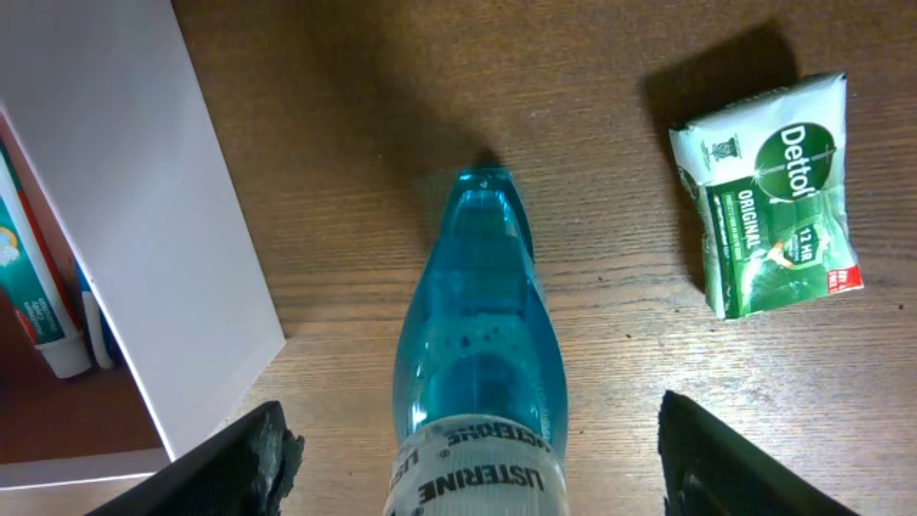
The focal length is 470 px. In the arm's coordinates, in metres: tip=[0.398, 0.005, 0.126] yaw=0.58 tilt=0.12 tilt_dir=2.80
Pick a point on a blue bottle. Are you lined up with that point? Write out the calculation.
Blue bottle: pixel (479, 366)
Going straight down, the gripper lands at: (477, 237)
Offset right in the picture: about 0.005 m
Offset up in the picture: about 0.013 m (as if seen from straight overhead; perspective puts the point's pixel below the landing spot)
Picture right, in the arm's axes = (cos(yaw), sin(yaw)) = (cos(0.58), sin(0.58)) = (0.836, 0.548)
Picture up, in the arm's axes = (-sin(yaw), cos(yaw)) = (-0.548, 0.836)
Move = offset right * picture right + offset up * picture up = 0.005 * (0.836, 0.548) + 0.013 * (-0.548, 0.836) = (-0.003, 0.014) m
Target = tip + move = (0.398, 0.005) + (-0.003, 0.014) = (0.395, 0.019) m
Distance to move = sqrt((-0.003)^2 + 0.014^2) = 0.014 m
Lined up (within 0.02 m)? 0.014 < 0.02, so yes
